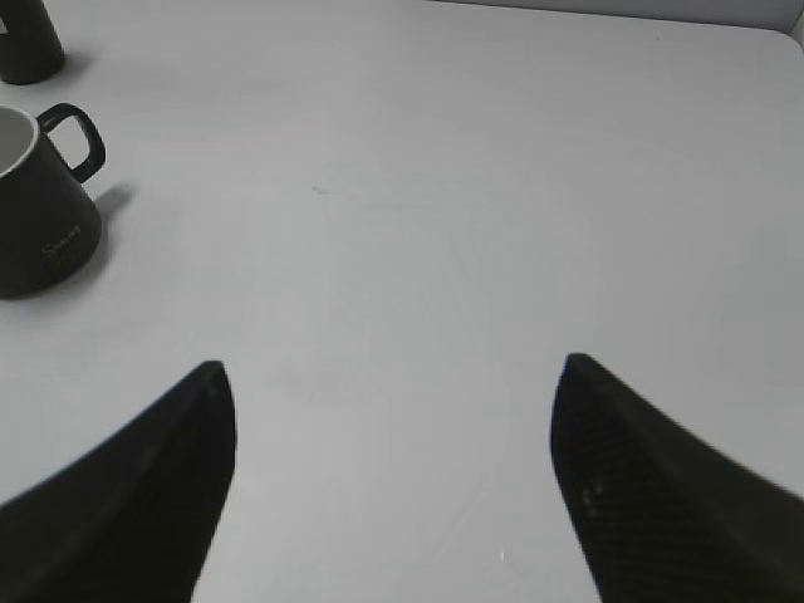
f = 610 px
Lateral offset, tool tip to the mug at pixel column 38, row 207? 20.6 centimetres left, more or less.
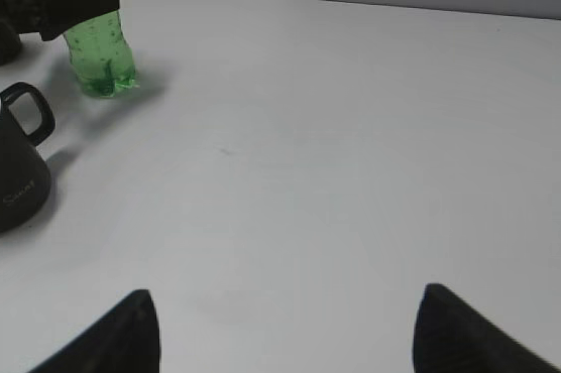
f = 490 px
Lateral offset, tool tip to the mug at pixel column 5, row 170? 20.5 centimetres left, more or less.
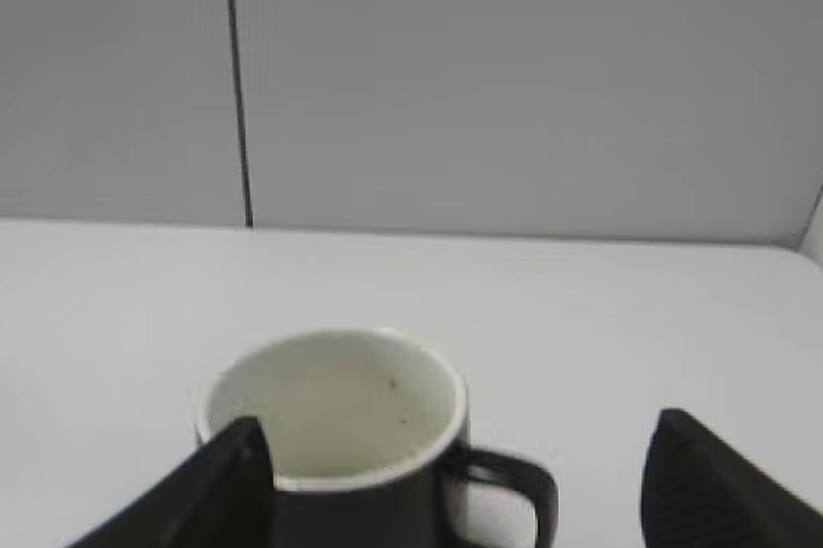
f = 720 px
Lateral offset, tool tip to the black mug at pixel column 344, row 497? 3.0 centimetres left, more or less.
